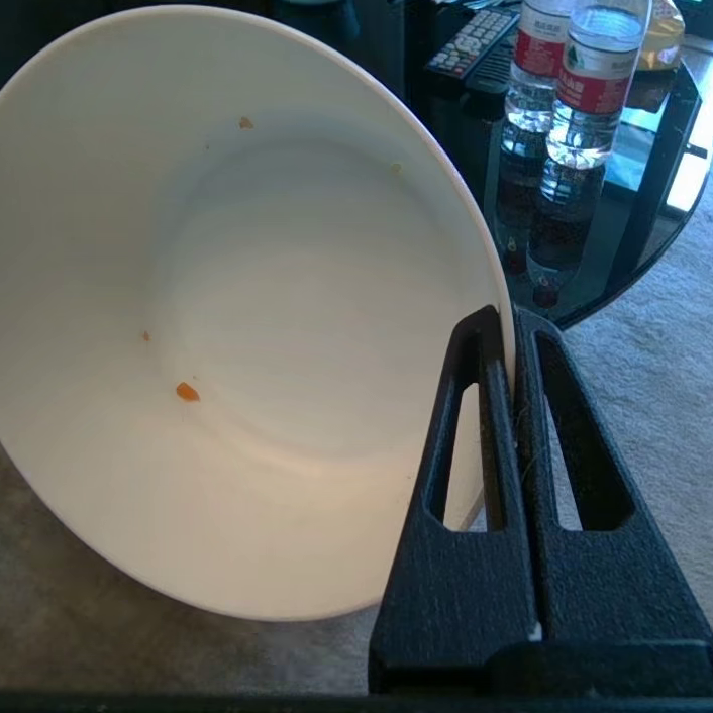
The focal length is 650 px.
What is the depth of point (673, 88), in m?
0.759
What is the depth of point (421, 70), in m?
0.749
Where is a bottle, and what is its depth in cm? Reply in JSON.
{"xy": [584, 110], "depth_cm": 58.1}
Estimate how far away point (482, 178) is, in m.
0.628
